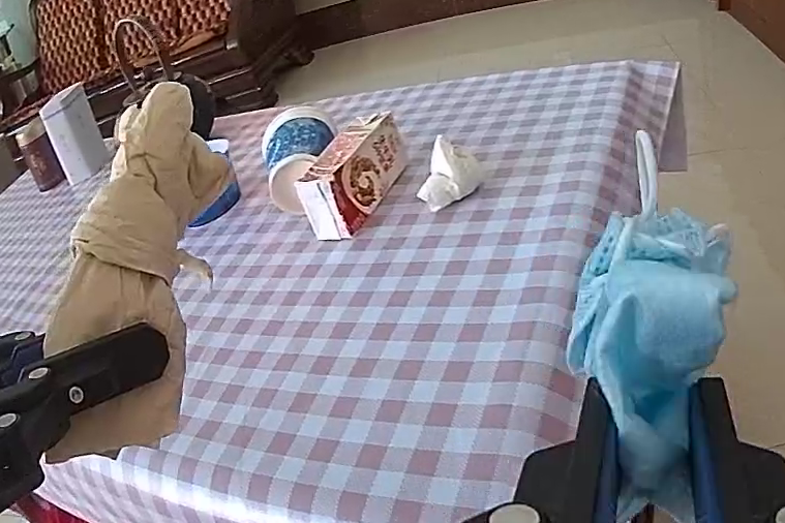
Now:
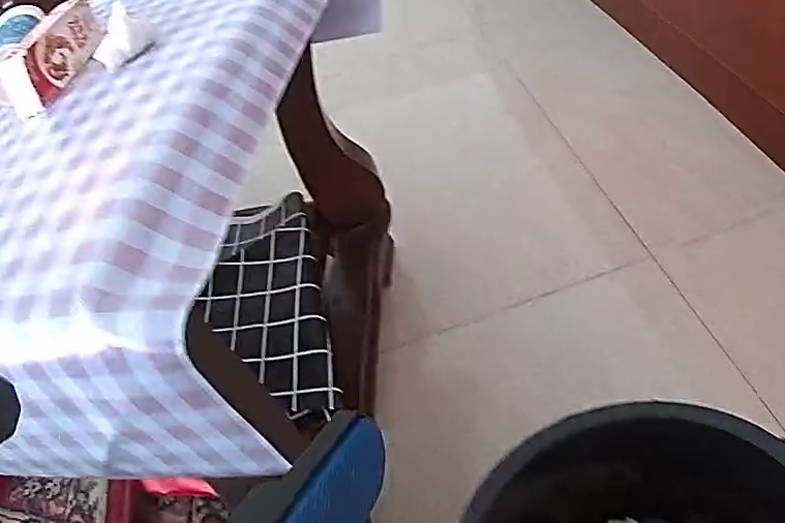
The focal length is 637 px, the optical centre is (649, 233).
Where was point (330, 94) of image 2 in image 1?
hidden
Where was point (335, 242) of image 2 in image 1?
hidden
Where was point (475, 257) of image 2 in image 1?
[744, 391]
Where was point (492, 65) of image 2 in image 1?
[753, 184]
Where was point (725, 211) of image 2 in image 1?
out of view
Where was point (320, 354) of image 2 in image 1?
hidden
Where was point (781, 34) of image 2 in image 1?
out of view
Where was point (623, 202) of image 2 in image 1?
out of view
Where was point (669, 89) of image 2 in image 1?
out of view
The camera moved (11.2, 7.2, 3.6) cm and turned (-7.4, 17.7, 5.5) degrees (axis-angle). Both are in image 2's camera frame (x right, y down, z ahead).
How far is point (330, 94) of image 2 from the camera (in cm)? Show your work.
Same point in image 1: hidden, so can't triangulate
Depth ≈ 115.5 cm
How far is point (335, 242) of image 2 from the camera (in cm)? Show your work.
Same point in image 1: hidden, so can't triangulate
Depth ≈ 72.5 cm
